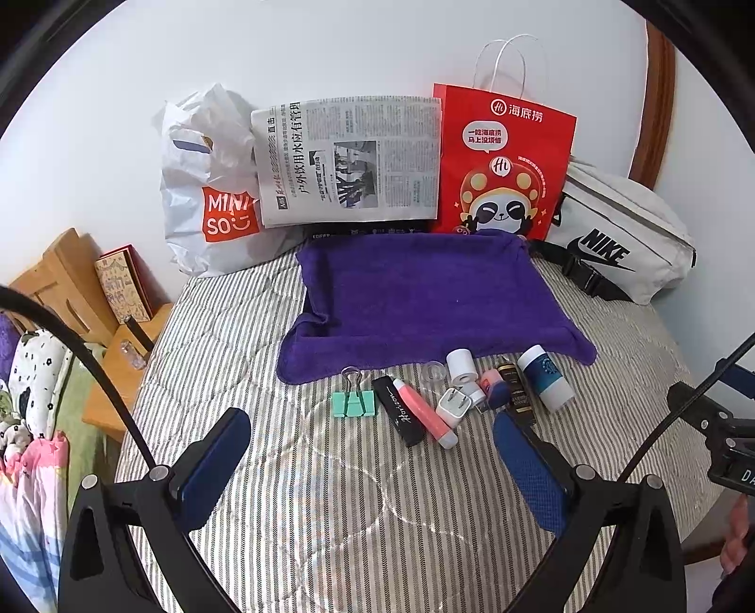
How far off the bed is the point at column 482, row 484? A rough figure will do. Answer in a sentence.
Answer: It's 0 cm up.
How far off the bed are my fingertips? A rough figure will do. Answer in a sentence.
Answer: The drop is 15 cm.
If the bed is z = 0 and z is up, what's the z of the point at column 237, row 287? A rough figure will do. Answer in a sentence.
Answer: Its height is 0 cm.
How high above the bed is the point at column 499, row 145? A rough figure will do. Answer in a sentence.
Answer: It's 19 cm up.
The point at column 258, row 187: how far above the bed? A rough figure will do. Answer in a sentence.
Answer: Its height is 15 cm.
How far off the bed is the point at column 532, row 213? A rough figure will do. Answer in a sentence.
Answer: Its height is 8 cm.
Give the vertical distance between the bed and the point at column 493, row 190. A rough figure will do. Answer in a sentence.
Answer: Its height is 11 cm.
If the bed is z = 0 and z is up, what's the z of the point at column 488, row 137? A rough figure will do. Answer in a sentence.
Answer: Its height is 20 cm.
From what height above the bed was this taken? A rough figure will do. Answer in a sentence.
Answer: It's 27 cm up.
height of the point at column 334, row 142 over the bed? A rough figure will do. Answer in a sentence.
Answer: It's 18 cm up.
